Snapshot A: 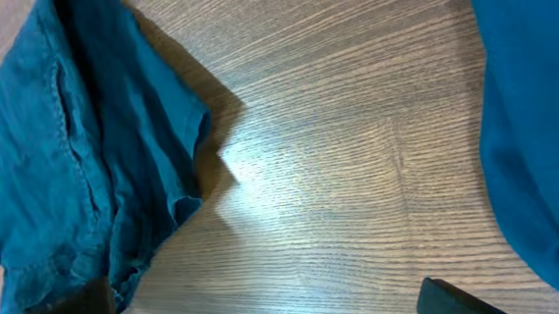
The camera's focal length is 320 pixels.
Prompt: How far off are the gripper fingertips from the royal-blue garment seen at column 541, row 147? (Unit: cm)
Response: Approximately 12.6 cm

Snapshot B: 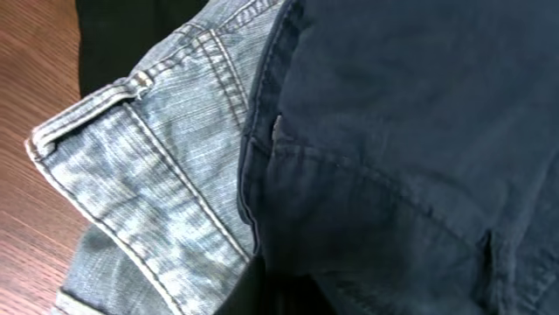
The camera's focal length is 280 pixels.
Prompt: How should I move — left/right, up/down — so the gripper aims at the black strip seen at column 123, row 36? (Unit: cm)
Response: Left: 10.3 cm / up: 6.3 cm

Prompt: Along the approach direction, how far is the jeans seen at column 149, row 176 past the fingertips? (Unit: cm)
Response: Approximately 6.1 cm

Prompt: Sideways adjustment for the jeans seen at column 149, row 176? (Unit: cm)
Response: Left: 6.9 cm

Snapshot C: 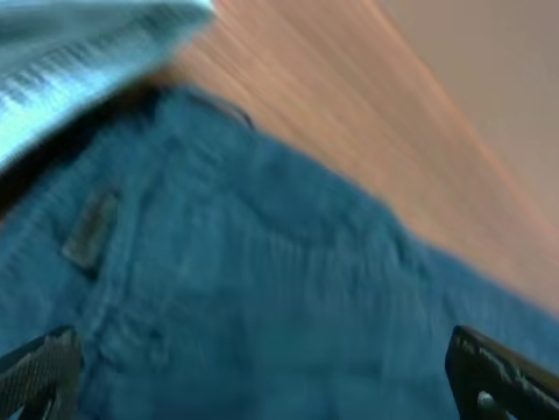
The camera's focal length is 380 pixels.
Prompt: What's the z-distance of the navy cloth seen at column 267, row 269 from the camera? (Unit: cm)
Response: Approximately 22.0 cm

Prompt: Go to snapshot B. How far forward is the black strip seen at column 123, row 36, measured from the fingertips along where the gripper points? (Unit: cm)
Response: Approximately 13.1 cm

